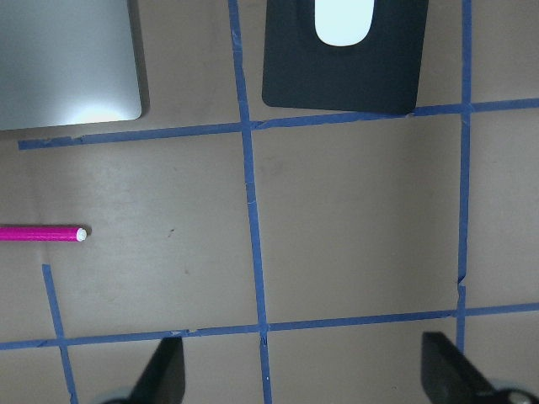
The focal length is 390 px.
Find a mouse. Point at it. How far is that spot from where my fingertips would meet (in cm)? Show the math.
Where the fingertips would meet: pixel (300, 343), depth ≈ 16.0 cm
Mouse: pixel (343, 21), depth ≈ 38.9 cm
Forward = object depth - fingertip depth = 38.9 - 16.0 = 22.9 cm
Right of the fingertips ≈ 6.0 cm
Down from the fingertips ≈ -23.9 cm
Distance = sqrt(forward^2 + right^2 + down^2) = sqrt(22.9^2 + 6.0^2 + (-23.9)^2) = 33.6 cm
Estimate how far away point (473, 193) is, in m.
0.436
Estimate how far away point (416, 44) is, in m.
0.400
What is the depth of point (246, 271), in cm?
45.6
